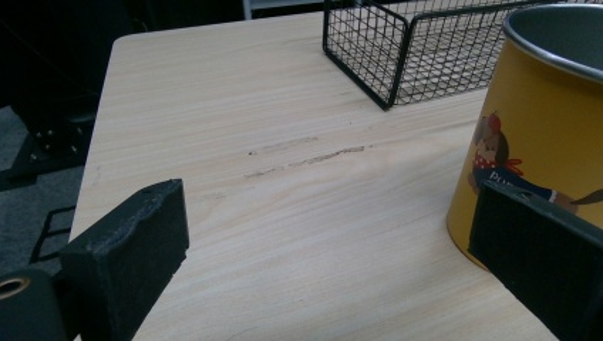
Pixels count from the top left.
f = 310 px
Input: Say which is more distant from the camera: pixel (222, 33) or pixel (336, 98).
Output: pixel (222, 33)
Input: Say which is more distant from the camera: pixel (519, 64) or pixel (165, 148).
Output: pixel (165, 148)
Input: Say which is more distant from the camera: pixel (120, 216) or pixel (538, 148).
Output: pixel (538, 148)
